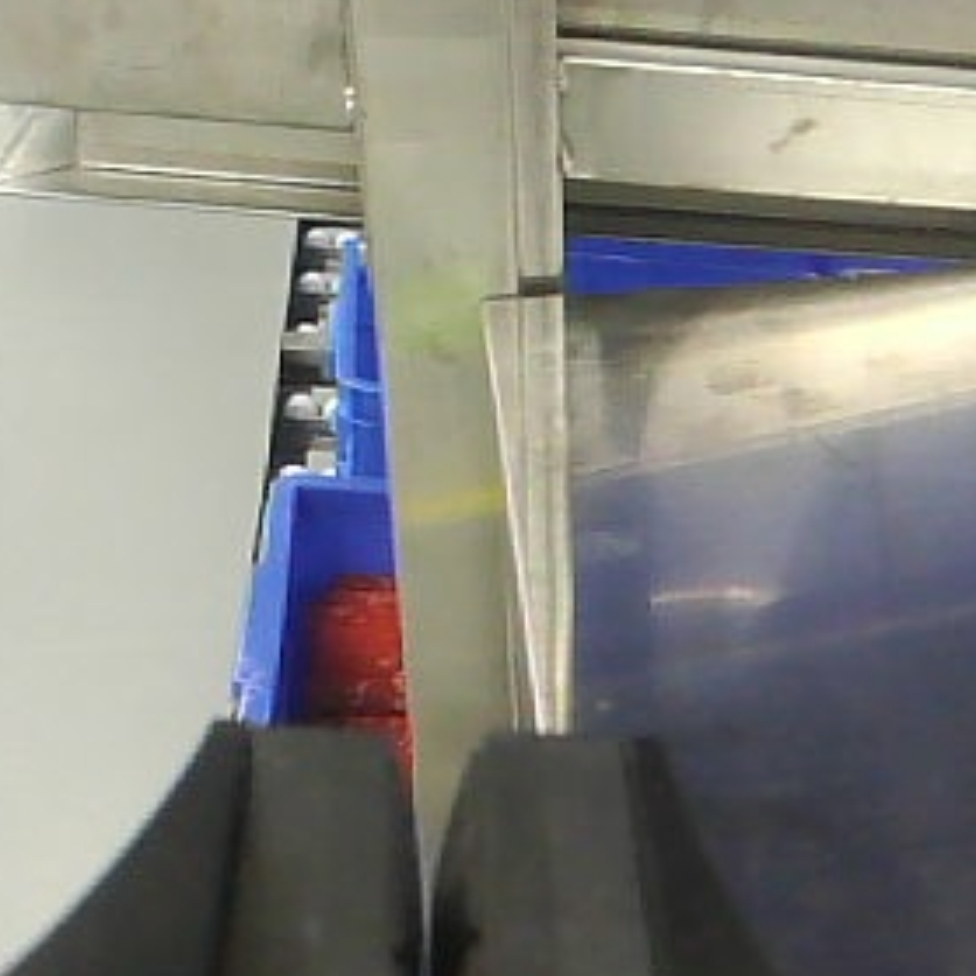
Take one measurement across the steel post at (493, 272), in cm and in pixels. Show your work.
Physical size ~ 6.1 cm
Endpoints: (376, 276), (561, 270)
Apparent size = sqrt((561 - 376)**2 + (276 - 270)**2) = 185 px
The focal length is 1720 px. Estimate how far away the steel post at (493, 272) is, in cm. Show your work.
Distance = focal length * physical size / apparent size = 1720 * 6.1 / 185 = 56.7 cm
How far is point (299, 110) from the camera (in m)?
0.589
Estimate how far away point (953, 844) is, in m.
0.310
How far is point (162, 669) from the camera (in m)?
1.765
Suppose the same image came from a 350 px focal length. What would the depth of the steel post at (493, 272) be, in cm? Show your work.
Distance = focal length * physical size / apparent size = 350 * 6.1 / 185 = 11.5 cm
